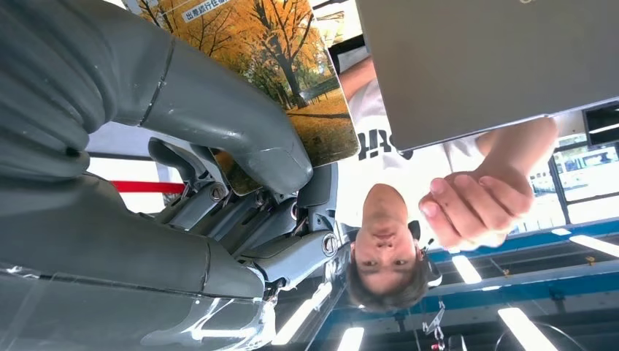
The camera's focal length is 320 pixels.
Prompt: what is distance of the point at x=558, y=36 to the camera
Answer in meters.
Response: In this image, the depth of the point at x=558, y=36 is roughly 0.289m.

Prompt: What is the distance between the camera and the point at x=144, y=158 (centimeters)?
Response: Along the camera's viewing axis, the point at x=144, y=158 is 209.3cm out.

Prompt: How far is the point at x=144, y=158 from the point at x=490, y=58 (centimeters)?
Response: Measured in 3D, the distance from the point at x=144, y=158 to the point at x=490, y=58 is 219.8cm.

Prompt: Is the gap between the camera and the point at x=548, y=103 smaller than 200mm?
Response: No

